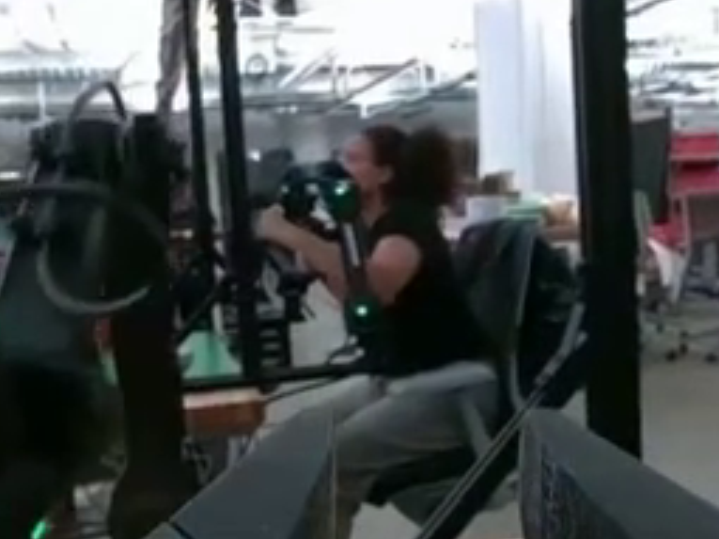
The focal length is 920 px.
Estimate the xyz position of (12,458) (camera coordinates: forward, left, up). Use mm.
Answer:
(345, 133, -72)

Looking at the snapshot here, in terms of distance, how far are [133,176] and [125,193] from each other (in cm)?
1.8

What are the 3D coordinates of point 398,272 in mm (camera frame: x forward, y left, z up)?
(2090, -88, -7)

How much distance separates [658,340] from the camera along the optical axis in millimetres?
5401

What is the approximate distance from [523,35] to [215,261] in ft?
11.32

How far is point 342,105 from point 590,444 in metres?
5.34

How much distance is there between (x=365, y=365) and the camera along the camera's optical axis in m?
2.04

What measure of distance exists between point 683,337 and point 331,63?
2.65 m

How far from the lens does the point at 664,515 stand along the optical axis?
2.98 inches

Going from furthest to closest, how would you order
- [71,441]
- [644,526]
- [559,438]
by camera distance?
1. [71,441]
2. [559,438]
3. [644,526]

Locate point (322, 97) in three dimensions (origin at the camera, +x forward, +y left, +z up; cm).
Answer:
(534.7, 21.7, 99.9)

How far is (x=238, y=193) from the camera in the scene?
2.15 m

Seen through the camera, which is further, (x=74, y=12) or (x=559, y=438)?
(x=74, y=12)

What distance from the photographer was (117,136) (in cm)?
54.1

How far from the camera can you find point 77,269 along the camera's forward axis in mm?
460

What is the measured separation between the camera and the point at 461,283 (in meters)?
2.21

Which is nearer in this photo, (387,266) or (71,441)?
(71,441)

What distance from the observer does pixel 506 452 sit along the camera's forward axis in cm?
73.6

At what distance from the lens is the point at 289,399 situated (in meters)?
2.11

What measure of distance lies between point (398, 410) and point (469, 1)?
151.87 inches

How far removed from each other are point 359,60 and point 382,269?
3511mm

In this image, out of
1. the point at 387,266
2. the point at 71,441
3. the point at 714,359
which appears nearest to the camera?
the point at 71,441

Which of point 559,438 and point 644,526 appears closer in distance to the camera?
point 644,526
